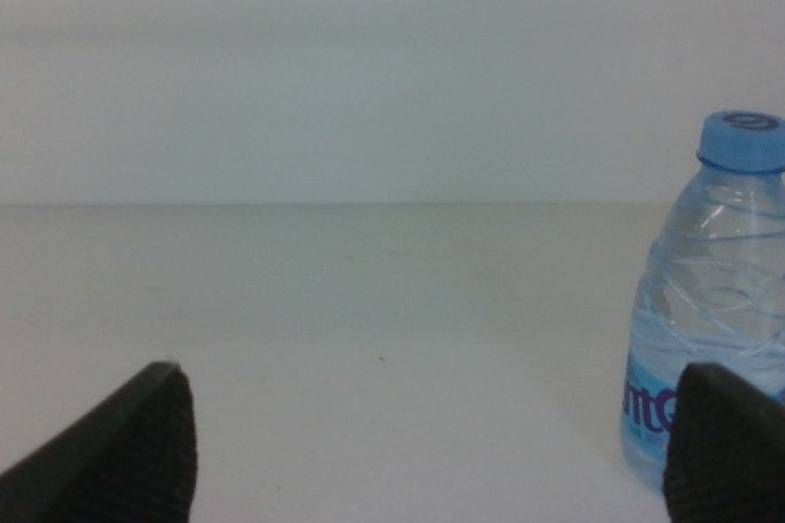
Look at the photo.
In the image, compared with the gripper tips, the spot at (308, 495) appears lower.
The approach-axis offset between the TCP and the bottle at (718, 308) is 7 inches.
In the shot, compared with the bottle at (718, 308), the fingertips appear lower.
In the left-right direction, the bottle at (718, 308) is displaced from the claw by 5 inches right.
